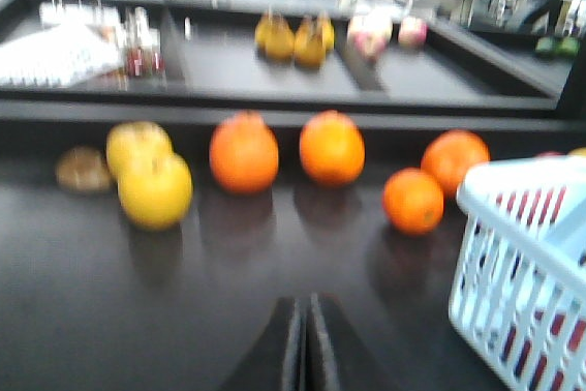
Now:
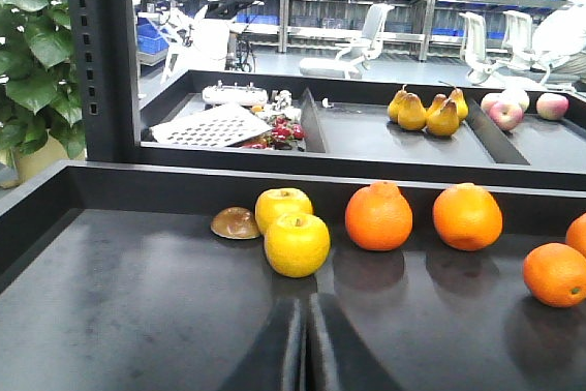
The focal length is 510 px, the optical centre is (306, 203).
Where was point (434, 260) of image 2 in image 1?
[301, 196]
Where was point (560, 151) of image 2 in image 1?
[419, 78]
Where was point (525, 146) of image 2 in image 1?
[388, 73]
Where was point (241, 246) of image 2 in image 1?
[91, 195]
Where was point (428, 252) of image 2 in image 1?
[295, 189]
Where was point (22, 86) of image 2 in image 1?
out of view
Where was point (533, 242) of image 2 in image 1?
[391, 171]
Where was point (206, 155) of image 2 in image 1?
[46, 90]
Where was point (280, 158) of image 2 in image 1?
[135, 91]
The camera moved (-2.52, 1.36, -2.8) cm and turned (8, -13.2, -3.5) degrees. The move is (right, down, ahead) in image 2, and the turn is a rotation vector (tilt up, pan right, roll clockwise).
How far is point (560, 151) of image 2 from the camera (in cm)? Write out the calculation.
In image 1: (419, 78)
Lens distortion: small
Without the rotation = (419, 78) rotated by (-8, 13.2, 3.5) degrees = (553, 156)
Parallax in x = 553 - 560 = -7 px, too small to triangulate
Estimated depth ≈ 121.3 cm
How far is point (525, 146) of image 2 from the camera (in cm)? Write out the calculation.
In image 1: (388, 73)
Lens distortion: small
Without the rotation = (388, 73) rotated by (-8, 13.2, 3.5) degrees = (518, 150)
Parallax in x = 518 - 525 = -7 px, too small to triangulate
Estimated depth ≈ 123.1 cm
